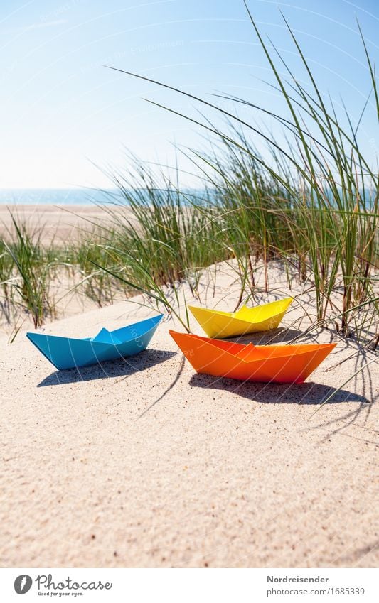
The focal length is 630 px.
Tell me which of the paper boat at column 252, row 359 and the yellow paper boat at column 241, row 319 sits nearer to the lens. It's the paper boat.
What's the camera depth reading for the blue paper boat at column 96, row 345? The blue paper boat at column 96, row 345 sits about 88.2 cm away.
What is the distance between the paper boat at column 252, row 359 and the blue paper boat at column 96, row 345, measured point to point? roughly 22.2 cm
